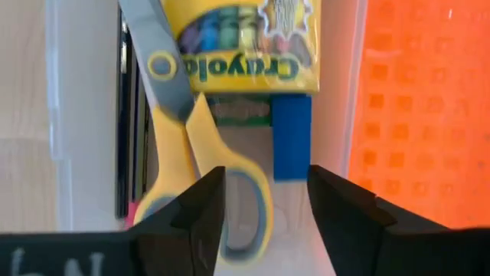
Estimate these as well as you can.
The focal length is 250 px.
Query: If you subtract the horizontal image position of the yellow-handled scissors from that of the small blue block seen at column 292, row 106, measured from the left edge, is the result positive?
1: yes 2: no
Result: 1
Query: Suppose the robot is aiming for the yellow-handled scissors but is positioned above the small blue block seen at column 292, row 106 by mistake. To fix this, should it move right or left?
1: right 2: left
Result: 2
